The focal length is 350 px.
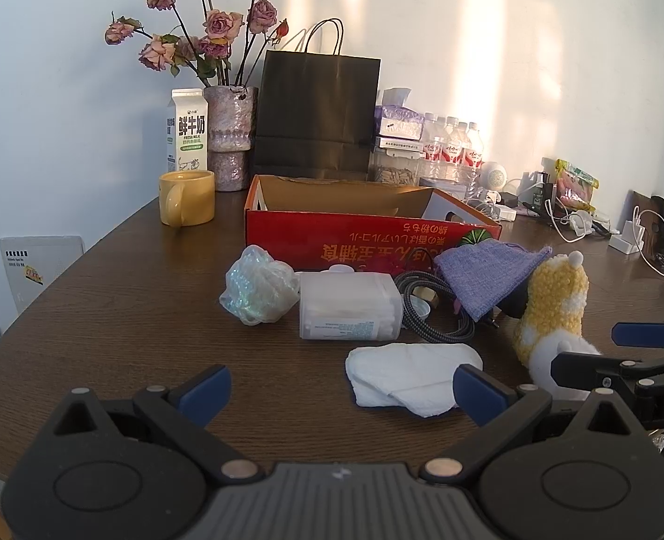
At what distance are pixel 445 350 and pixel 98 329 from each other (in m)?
0.309

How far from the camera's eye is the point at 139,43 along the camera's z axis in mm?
661

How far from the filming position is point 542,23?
2.303ft

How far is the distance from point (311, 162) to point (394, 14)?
1.499ft

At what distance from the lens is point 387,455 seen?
0.620 feet

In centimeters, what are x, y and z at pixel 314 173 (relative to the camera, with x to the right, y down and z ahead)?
(-3.8, -21.5, 75.5)

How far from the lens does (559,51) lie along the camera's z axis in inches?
29.11

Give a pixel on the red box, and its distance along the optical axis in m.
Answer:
[369, 245], 0.405 m

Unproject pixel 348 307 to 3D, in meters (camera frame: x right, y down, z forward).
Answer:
(0.013, 0.030, 0.277)

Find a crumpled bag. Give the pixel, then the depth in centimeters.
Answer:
(257, 285), 27.8 centimeters

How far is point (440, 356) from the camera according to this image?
26.3 cm

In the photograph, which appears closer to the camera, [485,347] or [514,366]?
[514,366]

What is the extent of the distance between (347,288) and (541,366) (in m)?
0.170

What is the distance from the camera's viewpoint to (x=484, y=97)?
80.5 cm

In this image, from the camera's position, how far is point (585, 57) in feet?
2.438

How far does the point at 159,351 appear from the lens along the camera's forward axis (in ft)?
0.833

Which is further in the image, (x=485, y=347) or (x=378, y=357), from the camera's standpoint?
(x=485, y=347)

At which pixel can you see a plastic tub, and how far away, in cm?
(350, 306), 27.8 cm

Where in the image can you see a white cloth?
(411,376)

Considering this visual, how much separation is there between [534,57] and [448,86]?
32.1 cm

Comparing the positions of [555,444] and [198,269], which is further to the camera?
[198,269]
